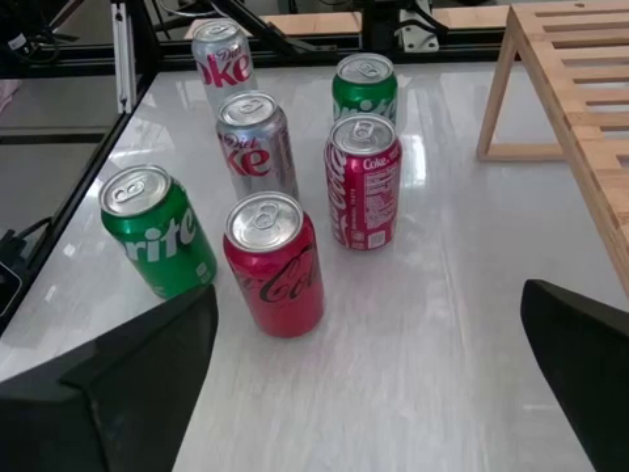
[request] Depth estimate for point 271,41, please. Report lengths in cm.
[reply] 65.6cm
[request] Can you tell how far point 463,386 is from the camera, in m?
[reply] 0.330m
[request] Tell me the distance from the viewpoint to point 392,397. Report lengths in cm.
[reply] 33.1cm
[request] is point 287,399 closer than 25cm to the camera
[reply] No
